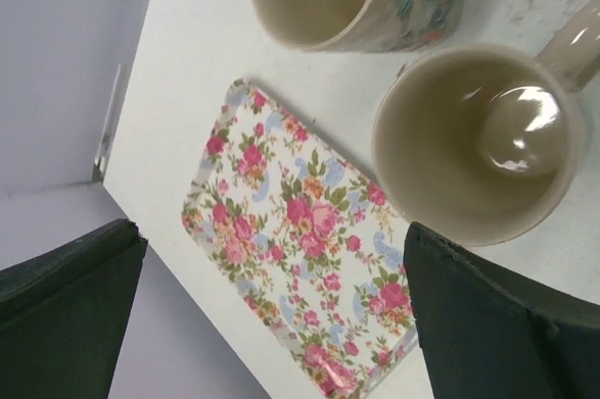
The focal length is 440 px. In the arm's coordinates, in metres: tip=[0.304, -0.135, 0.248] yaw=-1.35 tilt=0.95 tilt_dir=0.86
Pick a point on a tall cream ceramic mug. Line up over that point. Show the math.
Tall cream ceramic mug: pixel (380, 6)
Spot straight below the gripper: (417, 183)
Offset right in the picture ≈ -0.021 m
Offset up in the picture ≈ 0.092 m
Picture right, in the arm's axes = (cos(yaw), sin(yaw)) = (cos(-1.35), sin(-1.35)) = (0.219, -0.976)
Picture up, in the arm's axes = (-sin(yaw), cos(yaw)) = (0.976, 0.219)
Move = offset right × picture right + offset up × picture up = -0.021 × (0.219, -0.976) + 0.092 × (0.976, 0.219) = (0.085, 0.041) m
Target = tip + move = (0.304, -0.135) + (0.085, 0.041) = (0.389, -0.094) m
Length of the move = √(0.085² + 0.041²) = 0.094 m
Lined up already (within 0.02 m)? 0.094 ≥ 0.02, so no
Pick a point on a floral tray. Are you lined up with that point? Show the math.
Floral tray: pixel (296, 226)
Spot straight below the gripper: (417, 183)
Offset right in the picture ≈ -0.176 m
Offset up in the picture ≈ -0.081 m
Picture right, in the arm's axes = (cos(yaw), sin(yaw)) = (cos(-1.35), sin(-1.35)) = (0.219, -0.976)
Picture up, in the arm's axes = (-sin(yaw), cos(yaw)) = (0.976, 0.219)
Move = offset right × picture right + offset up × picture up = -0.176 × (0.219, -0.976) + (-0.081) × (0.976, 0.219) = (-0.118, 0.154) m
Target = tip + move = (0.304, -0.135) + (-0.118, 0.154) = (0.186, 0.019) m
Length of the move = √((-0.118)² + 0.154²) = 0.194 m
Lined up (within 0.02 m)? 0.194 ≥ 0.02, so no
